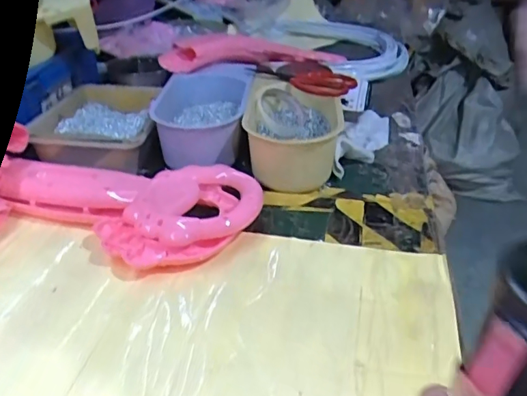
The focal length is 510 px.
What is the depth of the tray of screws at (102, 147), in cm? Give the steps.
Endpoints: (26, 125), (153, 125)
Actual span: about 20.7 cm
Span in the image = 153 - 26 = 127 px
Distance = focal length * actual span / span in the image = 510 * 20.7 / 127 = 83.1 cm
